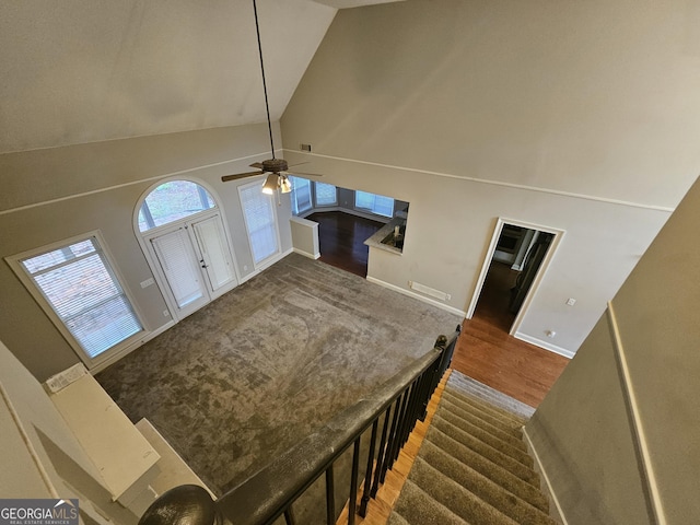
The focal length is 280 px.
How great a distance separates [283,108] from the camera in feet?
19.2

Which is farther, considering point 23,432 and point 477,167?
point 477,167

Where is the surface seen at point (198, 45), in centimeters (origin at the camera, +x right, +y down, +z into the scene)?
(-189, -271, 345)

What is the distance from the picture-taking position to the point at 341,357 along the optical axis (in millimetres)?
4801

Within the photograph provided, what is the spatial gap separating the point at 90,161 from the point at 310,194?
21.3 feet

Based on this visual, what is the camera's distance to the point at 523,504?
1.73 m

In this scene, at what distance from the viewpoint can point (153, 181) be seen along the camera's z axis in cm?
446

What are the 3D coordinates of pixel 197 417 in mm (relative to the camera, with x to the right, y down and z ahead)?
(-2149, 2180, 3902)

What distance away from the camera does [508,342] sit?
516 centimetres

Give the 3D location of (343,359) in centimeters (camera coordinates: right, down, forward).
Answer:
(-10, 166, 476)

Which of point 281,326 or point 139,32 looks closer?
point 139,32

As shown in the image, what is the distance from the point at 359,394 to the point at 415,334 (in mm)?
1646

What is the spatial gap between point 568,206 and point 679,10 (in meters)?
2.09

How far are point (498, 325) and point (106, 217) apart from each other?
22.9ft

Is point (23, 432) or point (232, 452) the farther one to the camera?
point (232, 452)

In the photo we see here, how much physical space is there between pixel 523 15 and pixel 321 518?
602cm

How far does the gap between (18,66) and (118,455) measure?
3604 mm

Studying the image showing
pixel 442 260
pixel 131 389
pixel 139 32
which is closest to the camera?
pixel 139 32

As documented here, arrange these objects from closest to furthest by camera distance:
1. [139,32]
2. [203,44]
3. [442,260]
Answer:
[139,32], [203,44], [442,260]

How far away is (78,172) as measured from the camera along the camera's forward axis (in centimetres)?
365

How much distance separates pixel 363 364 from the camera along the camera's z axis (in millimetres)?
4680

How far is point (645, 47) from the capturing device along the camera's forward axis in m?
2.96

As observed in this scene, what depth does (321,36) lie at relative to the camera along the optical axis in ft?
15.0
